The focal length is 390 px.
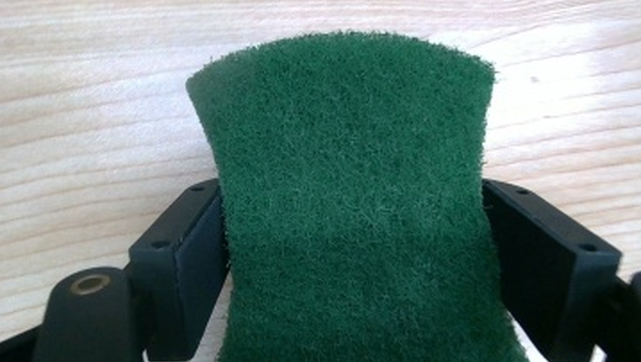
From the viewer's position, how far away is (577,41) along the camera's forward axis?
0.475ft

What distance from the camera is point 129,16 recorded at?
0.431 ft

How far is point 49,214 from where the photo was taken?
121 millimetres

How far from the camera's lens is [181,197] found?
0.284 feet

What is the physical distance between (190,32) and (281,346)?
4.27 inches

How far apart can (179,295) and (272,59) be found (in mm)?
48

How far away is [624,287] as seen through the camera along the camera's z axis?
0.215 ft

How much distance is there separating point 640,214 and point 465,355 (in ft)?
0.362

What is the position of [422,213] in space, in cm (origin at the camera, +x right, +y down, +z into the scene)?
(2.0, 0.6, 7.5)

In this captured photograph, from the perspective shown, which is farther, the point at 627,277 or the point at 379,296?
the point at 627,277

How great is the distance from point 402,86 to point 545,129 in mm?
89

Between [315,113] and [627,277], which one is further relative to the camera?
[627,277]

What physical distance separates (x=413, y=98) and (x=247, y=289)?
5.0cm

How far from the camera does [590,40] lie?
5.72 inches

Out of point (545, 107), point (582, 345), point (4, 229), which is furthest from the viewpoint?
point (545, 107)

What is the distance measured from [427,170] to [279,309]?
3.9cm

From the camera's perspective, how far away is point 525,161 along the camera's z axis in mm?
136

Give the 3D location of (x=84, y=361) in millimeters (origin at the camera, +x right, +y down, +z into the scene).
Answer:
(-30, 23, 49)

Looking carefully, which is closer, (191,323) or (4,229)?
(191,323)

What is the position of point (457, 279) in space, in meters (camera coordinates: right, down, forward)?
(0.027, 0.019, 0.076)

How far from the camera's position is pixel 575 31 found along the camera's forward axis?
0.145 m

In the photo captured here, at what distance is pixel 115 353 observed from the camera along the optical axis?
0.165ft

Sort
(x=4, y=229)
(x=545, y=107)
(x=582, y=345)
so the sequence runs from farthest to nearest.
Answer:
(x=545, y=107)
(x=4, y=229)
(x=582, y=345)
